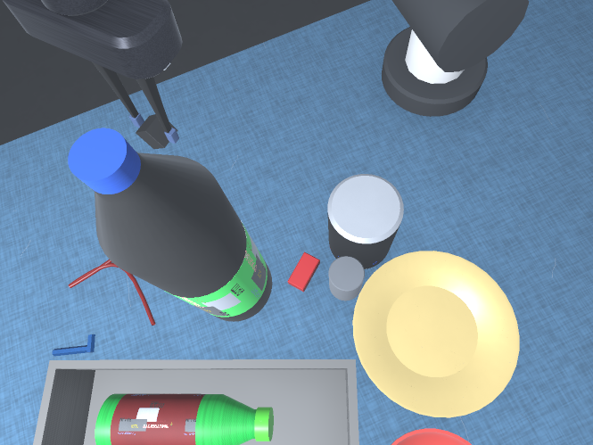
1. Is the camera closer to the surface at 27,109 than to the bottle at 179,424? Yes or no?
No
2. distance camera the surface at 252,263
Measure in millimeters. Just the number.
378
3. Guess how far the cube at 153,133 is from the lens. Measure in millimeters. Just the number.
440
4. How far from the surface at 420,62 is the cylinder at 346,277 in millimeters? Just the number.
288
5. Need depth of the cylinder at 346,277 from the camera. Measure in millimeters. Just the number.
429
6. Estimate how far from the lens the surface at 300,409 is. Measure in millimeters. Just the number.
441
